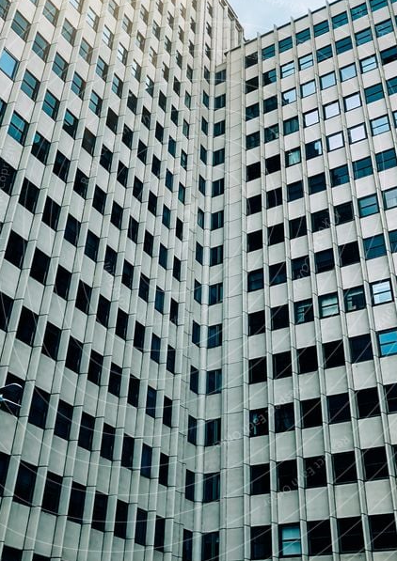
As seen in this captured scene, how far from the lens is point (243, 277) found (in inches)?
1841

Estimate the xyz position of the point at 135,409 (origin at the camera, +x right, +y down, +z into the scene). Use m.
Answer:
(-3.82, 7.84, 38.12)

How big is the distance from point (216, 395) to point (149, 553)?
11.6m

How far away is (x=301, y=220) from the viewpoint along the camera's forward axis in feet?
152

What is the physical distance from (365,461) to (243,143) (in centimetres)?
2880

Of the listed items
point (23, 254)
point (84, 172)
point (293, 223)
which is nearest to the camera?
point (23, 254)

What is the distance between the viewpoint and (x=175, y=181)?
159ft

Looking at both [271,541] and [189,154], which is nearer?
[271,541]

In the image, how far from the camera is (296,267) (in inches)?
1755

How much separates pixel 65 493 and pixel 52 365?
256 inches

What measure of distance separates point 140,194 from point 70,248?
954cm

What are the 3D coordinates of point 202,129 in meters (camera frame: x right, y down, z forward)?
(0.38, -13.69, 55.33)

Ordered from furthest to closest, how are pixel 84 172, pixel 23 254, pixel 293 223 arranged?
pixel 293 223 > pixel 84 172 > pixel 23 254

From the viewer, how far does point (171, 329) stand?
1704 inches

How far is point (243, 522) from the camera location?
3796cm

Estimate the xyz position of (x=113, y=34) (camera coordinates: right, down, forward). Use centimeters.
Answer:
(-637, -1845, 4540)

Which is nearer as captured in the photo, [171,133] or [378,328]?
[378,328]

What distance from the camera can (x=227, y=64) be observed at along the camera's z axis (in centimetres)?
5936

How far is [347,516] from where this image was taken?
3493 centimetres

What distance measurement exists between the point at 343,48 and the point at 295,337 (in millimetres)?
25692

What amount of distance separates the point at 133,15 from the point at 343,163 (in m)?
20.4

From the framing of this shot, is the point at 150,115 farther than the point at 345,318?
Yes

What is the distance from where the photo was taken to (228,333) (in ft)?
148
